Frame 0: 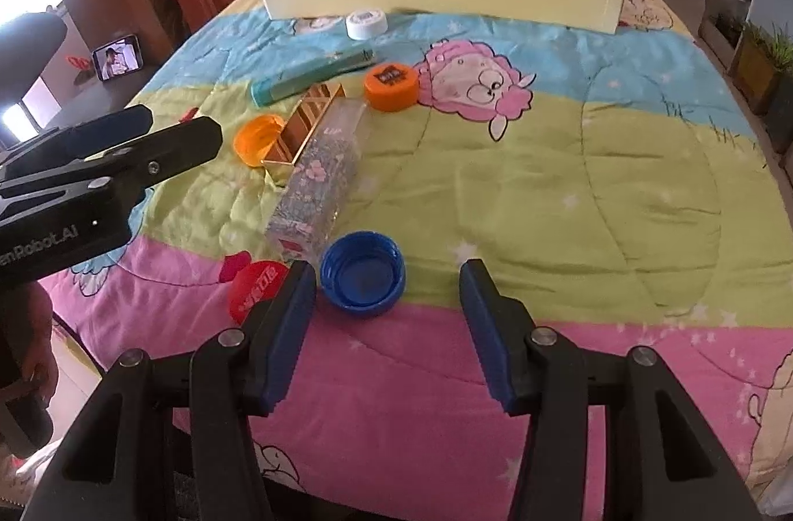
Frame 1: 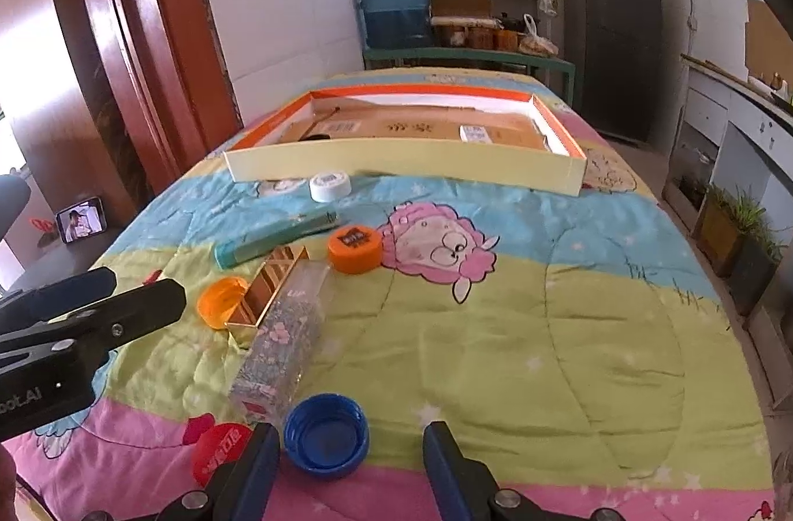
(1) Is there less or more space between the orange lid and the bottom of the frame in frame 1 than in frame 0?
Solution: less
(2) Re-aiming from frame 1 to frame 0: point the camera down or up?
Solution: down
